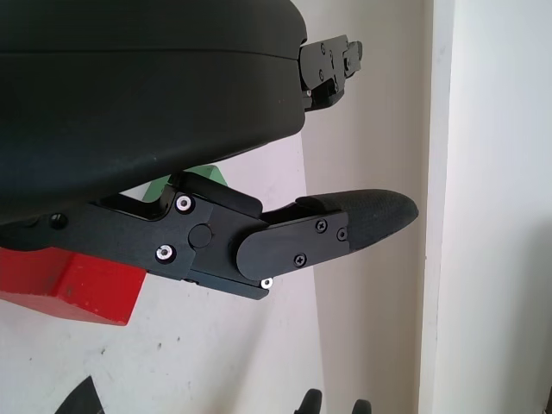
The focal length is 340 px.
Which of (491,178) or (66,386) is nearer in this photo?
(66,386)

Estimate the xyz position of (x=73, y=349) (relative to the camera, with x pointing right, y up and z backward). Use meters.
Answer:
(-0.111, -0.080, -0.184)

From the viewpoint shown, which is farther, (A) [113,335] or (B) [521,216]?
(B) [521,216]

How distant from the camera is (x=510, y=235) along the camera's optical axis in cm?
53.7

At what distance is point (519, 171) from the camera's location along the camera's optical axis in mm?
499

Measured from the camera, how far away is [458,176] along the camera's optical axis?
20.43 inches

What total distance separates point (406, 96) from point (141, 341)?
0.47 metres

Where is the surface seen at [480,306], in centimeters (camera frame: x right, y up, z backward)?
(36.4, -18.2, -59.4)

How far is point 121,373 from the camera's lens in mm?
218

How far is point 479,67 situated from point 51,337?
551 millimetres

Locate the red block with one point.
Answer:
[72, 280]

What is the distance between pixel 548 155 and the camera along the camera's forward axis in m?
0.48

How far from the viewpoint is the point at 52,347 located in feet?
0.56

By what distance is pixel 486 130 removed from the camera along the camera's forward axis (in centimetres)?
48.8

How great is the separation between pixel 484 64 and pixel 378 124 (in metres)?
0.16

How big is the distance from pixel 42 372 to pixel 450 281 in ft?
1.97

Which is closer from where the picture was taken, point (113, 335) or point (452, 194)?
point (113, 335)

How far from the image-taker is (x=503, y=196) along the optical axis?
517 millimetres
